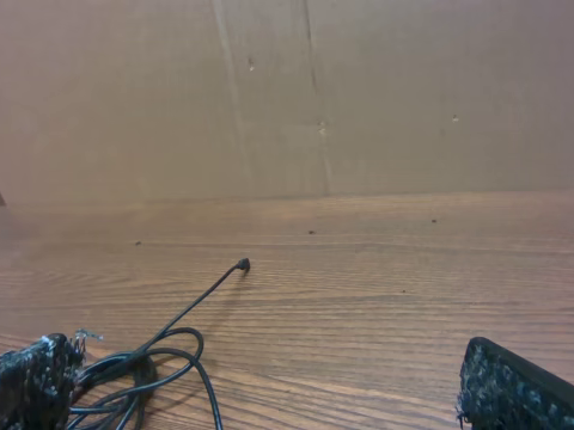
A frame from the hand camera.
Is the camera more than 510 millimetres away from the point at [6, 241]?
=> yes
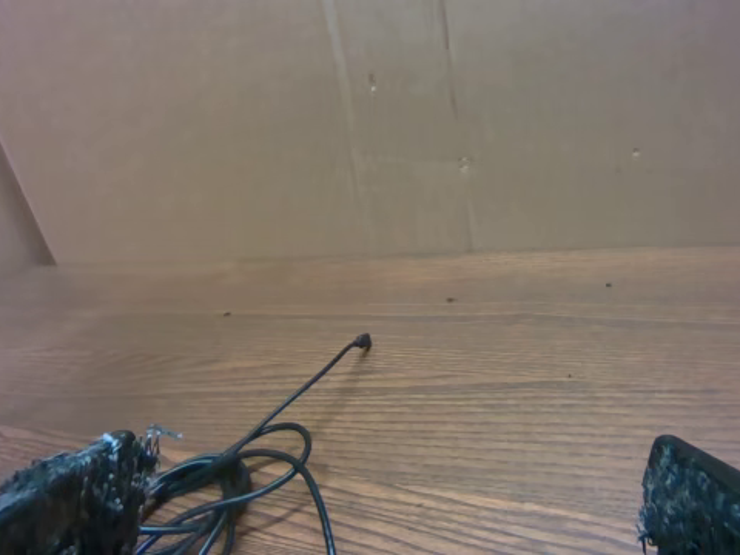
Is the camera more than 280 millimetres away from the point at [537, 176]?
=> yes
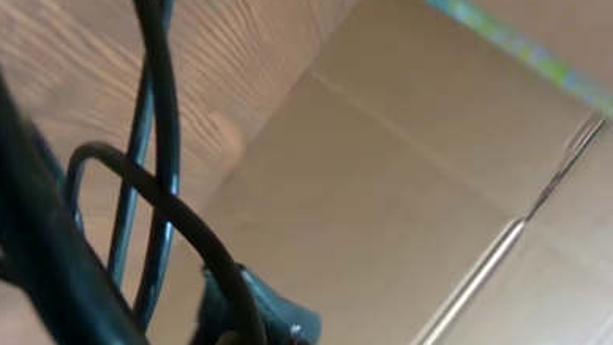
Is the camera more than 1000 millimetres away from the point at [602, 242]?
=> no
